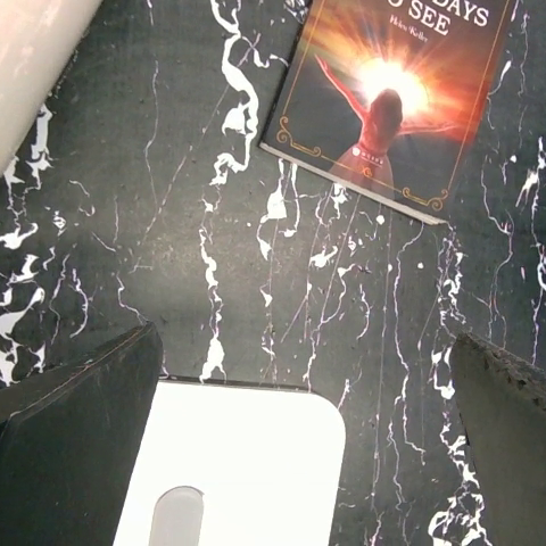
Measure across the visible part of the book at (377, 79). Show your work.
Physical size ≈ 14.3 cm
Edges: (296, 51), (480, 115)
Size in pixels = √((480 − 296)² + (115 − 51)²) = 195 px
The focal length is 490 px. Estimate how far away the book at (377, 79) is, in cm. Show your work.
Distance from the camera = focal length × physical size ÷ size in pixels = 490 × 14.3 ÷ 195 = 35.9 cm
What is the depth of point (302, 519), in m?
0.338
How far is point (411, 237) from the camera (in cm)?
37.3
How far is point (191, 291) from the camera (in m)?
0.316
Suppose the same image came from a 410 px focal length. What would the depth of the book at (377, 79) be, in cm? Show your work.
Distance from the camera = focal length × physical size ÷ size in pixels = 410 × 14.3 ÷ 195 = 30.1 cm
